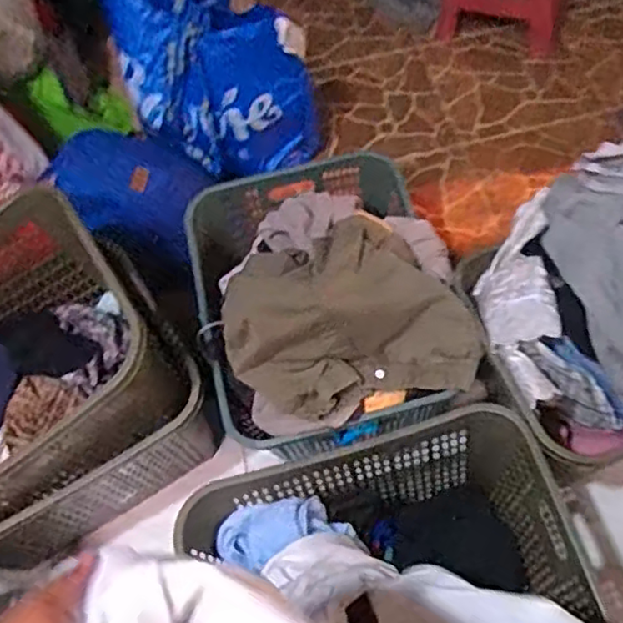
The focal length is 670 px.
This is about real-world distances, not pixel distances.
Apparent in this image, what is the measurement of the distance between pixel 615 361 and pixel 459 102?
41.42 inches

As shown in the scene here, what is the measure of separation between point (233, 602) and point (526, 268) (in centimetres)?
73.7

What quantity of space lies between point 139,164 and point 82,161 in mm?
131

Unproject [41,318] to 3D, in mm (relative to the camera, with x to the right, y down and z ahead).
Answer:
(-502, 17, 1317)

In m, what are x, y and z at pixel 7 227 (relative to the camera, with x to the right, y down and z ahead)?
(-0.520, -0.141, 1.232)

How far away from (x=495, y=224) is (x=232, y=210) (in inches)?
23.64

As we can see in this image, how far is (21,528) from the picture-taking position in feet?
3.60

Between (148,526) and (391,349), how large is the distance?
2.162 ft

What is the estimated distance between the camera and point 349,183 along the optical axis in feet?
4.67

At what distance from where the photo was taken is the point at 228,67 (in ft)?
4.79

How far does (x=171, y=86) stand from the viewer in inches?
58.97

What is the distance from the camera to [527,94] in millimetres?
1738

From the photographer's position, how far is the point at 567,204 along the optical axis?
102.9 cm

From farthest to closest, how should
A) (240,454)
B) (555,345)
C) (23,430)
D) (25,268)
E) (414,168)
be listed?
(414,168) → (240,454) → (25,268) → (23,430) → (555,345)

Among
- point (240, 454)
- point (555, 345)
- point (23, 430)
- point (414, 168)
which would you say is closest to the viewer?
point (555, 345)

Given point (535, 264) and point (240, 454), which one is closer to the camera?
point (535, 264)

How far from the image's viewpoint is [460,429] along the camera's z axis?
1086 mm

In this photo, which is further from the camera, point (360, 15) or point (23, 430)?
point (360, 15)

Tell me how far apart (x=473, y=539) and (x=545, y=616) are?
0.38m

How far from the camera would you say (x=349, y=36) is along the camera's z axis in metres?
1.97

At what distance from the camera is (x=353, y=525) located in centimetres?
110.3

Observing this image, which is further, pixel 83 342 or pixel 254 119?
pixel 254 119

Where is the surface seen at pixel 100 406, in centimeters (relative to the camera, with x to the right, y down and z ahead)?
(-30.1, 13.9, 99.0)
